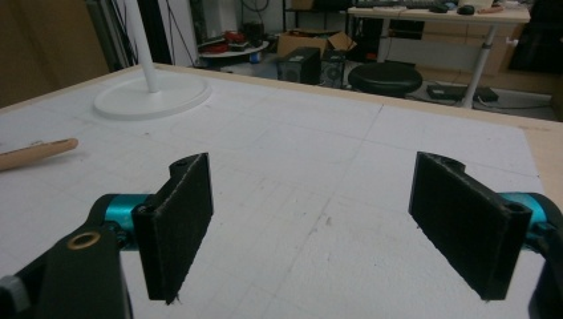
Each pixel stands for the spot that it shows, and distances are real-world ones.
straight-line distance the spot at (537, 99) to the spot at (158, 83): 257.1 cm
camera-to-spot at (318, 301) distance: 20.9 cm
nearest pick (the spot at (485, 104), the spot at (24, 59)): The spot at (24, 59)
